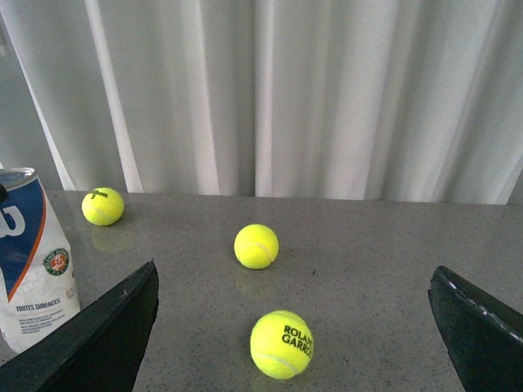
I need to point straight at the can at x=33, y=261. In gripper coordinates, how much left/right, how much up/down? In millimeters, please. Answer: The in-plane displacement from the gripper axis to the can at x=33, y=261 amounts to 225mm left and 134mm down.
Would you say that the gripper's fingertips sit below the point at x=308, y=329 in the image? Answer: No.
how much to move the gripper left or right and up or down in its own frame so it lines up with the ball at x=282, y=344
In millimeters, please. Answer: It's 13mm right and 225mm down in the gripper's frame.
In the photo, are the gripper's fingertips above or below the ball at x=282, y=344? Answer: In the photo, the gripper's fingertips are above the ball at x=282, y=344.
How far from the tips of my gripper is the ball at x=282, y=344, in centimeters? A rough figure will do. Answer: 26cm.
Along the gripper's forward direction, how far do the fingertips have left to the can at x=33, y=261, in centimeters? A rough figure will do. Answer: I'd say 16cm.
